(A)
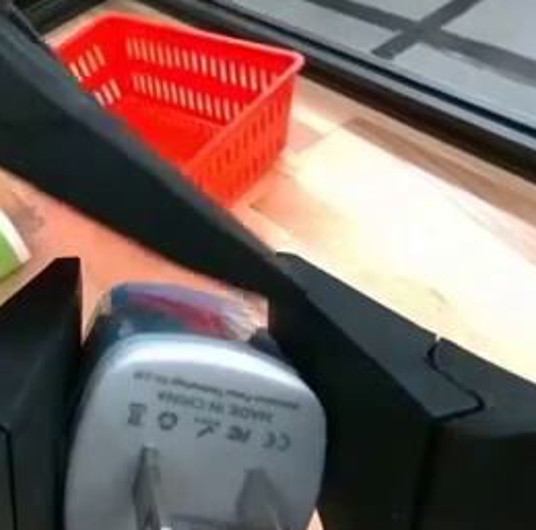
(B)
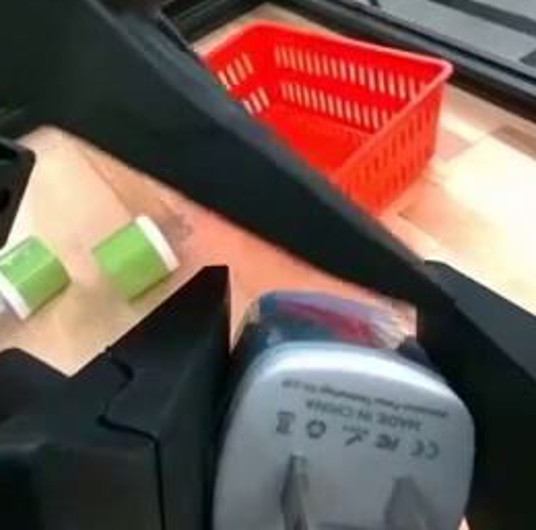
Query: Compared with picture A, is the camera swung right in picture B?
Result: No
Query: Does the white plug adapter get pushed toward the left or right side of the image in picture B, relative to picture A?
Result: Right
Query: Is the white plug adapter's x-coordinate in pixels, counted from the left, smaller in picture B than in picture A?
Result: No
